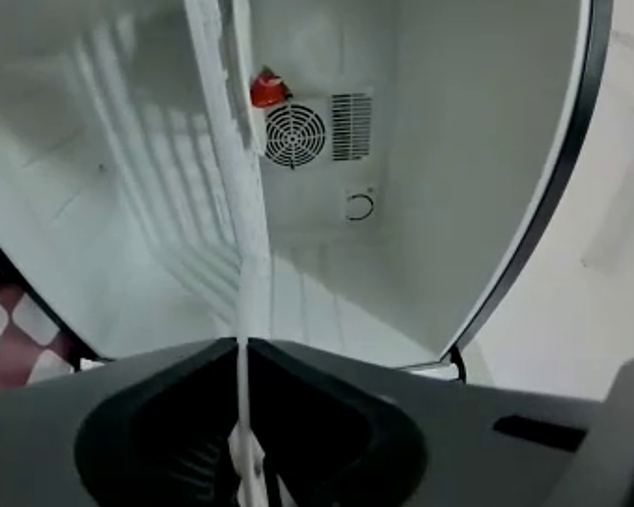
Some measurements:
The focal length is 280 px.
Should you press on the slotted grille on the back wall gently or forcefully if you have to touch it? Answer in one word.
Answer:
Gently
Depth check: is pixel (446, 271) in front of pixel (148, 194) from the camera's point of view?
Answer:
yes
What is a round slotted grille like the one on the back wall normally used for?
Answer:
It lets air flow through while covering the opening behind it.
Need the farther of pixel (349, 187) and pixel (495, 250) from the camera.
Answer:
pixel (349, 187)
Could you tell me how far apart the round fan vent near (291, 135) and pixel (495, 250) really are?
Answer:
around 23.2 cm
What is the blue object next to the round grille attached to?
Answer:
The object beside the grille is red, not blue.
